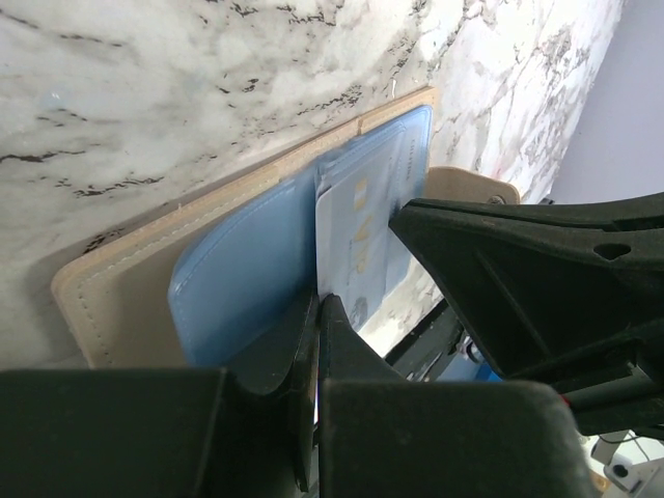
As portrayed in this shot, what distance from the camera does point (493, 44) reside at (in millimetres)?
214

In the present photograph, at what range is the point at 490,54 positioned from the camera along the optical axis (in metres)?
0.216

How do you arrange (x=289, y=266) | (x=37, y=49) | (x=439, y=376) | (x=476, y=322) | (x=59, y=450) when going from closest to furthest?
(x=59, y=450)
(x=37, y=49)
(x=289, y=266)
(x=476, y=322)
(x=439, y=376)

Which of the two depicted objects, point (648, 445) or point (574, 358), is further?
point (648, 445)

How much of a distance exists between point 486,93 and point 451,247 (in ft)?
0.407

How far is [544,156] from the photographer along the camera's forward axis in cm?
49.7

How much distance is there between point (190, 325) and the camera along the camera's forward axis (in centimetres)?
9.9

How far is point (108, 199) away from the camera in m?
0.080

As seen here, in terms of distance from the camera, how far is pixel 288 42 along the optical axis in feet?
0.332

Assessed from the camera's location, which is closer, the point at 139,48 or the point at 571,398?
the point at 139,48

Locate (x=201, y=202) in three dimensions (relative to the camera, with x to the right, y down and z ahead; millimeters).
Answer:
(-32, -12, 97)

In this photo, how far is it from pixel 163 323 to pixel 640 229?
0.149 metres

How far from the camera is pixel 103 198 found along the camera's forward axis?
79mm

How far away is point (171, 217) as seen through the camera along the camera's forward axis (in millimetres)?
92

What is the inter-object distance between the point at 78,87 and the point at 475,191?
0.552 feet

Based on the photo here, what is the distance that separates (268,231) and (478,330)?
0.336ft

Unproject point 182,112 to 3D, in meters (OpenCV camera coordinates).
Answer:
(-0.032, -0.030, 0.085)
